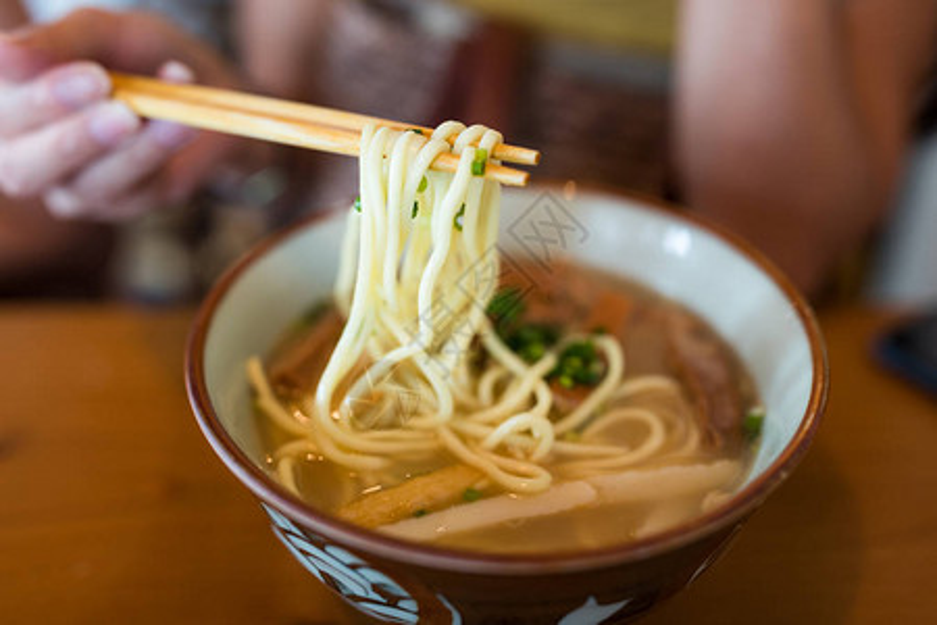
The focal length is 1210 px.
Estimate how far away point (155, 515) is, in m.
0.372
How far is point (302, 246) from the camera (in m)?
0.401
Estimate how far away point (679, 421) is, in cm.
38.6
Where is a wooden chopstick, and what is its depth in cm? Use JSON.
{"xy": [282, 119], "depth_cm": 35.7}
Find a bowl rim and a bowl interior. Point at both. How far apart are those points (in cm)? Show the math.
Bowl rim: pixel (492, 559), depth ≈ 28.0 cm
Bowl interior: pixel (542, 236), depth ≈ 41.8 cm
Gap across the image ≈ 8.6 cm
Depth gap = 41.8 - 28.0 = 13.8 cm
Straight-line distance = √(gap across the image² + depth gap²) = √(8.6² + 13.8²) = 16.3 cm
